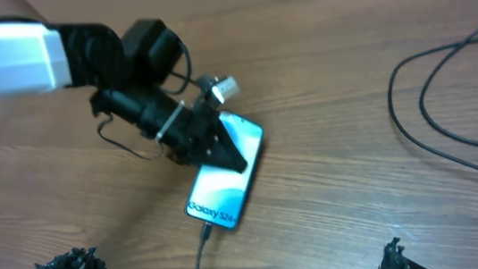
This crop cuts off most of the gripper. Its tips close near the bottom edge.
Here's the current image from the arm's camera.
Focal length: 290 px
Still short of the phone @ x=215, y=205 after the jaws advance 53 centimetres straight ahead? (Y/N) N
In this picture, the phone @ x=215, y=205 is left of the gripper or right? The phone @ x=215, y=205 is positioned to the gripper's left.
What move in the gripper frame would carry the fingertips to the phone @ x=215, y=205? You'd move 3.5 centimetres left, 15.3 centimetres down and 26.7 centimetres forward.
